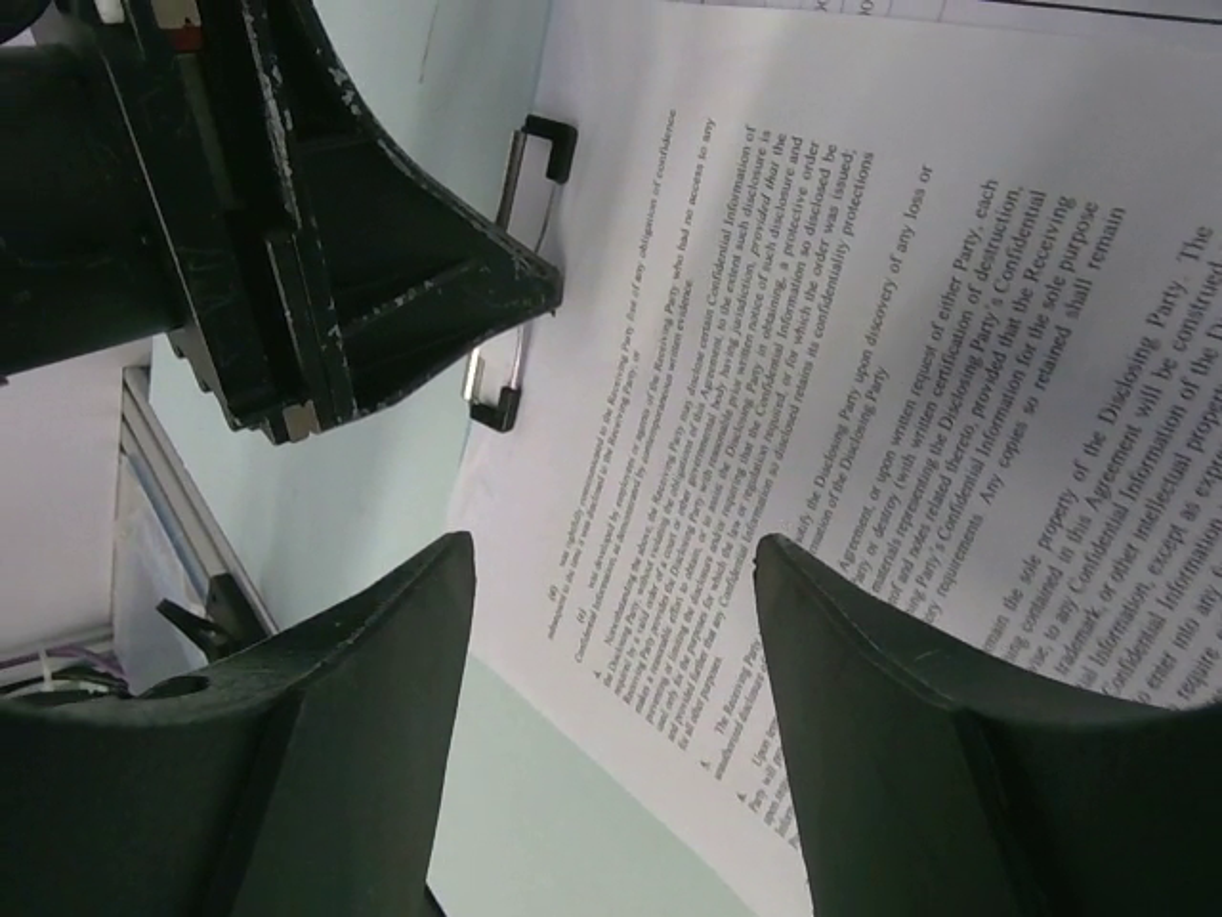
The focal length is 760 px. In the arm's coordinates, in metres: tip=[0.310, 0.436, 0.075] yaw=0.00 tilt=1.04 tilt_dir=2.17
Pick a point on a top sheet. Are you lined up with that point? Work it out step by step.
Top sheet: pixel (860, 383)
Spot straight below the gripper: (787, 503)
Gap right in the picture ≈ 0.019 m
Gap up in the picture ≈ 0.030 m
Picture right, in the arm's axes = (cos(yaw), sin(yaw)) = (cos(0.00), sin(0.00)) = (1.000, 0.000)
Picture up, in the arm's axes = (-sin(yaw), cos(yaw)) = (0.000, 1.000)
Move = gap right × picture right + gap up × picture up = 0.019 × (1.000, 0.000) + 0.030 × (0.000, 1.000) = (0.019, 0.030) m
Target = tip + move = (0.310, 0.436) + (0.019, 0.030) = (0.329, 0.466) m
Length of the move = √(0.019² + 0.030²) = 0.036 m
Lined up (within 0.02 m)? 0.036 ≥ 0.02, so no
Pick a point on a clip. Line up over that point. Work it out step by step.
Clip: pixel (560, 149)
Spot straight below the gripper: (787, 503)
Gap right in the picture ≈ -0.075 m
Gap up in the picture ≈ 0.099 m
Picture right, in the arm's axes = (cos(yaw), sin(yaw)) = (cos(0.00), sin(0.00)) = (1.000, 0.000)
Picture up, in the arm's axes = (-sin(yaw), cos(yaw)) = (0.000, 1.000)
Move = gap right × picture right + gap up × picture up = -0.075 × (1.000, 0.000) + 0.099 × (0.000, 1.000) = (-0.075, 0.099) m
Target = tip + move = (0.310, 0.436) + (-0.075, 0.099) = (0.235, 0.535) m
Length of the move = √((-0.075)² + 0.099²) = 0.124 m
Already lined up (within 0.02 m)? 0.124 ≥ 0.02, so no
